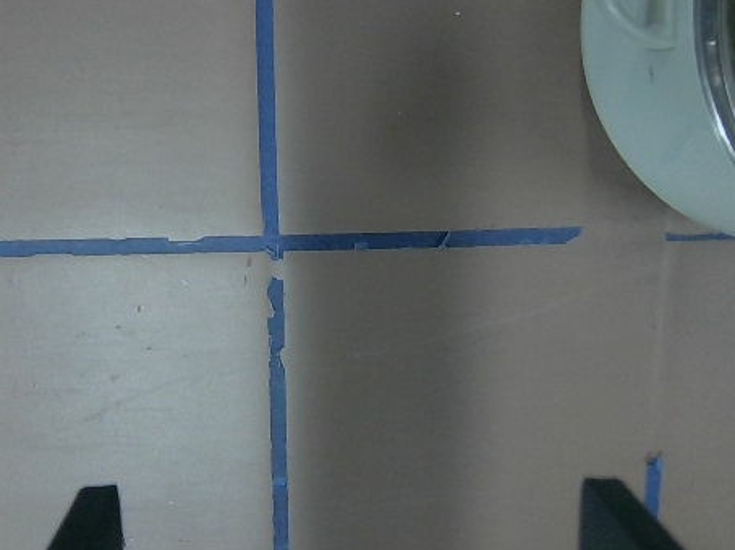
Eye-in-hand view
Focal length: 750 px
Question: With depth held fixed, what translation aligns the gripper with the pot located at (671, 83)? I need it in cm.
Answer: right 15.7cm; up 10.3cm

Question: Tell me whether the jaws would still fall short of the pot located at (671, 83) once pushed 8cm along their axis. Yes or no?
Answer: yes

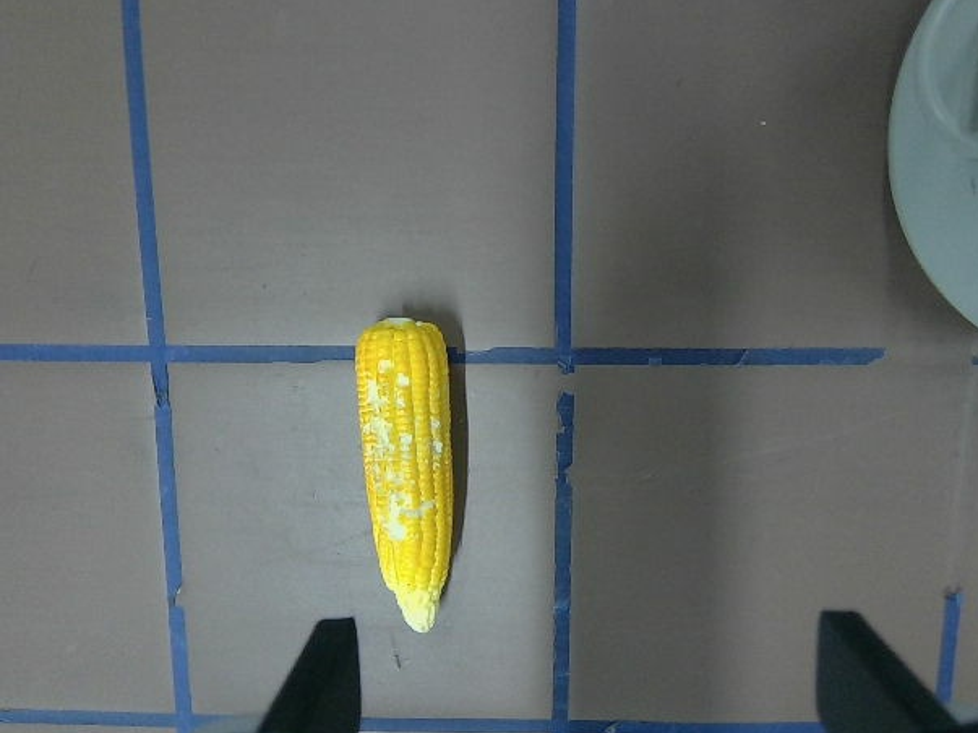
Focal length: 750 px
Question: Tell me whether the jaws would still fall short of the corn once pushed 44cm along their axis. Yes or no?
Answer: no

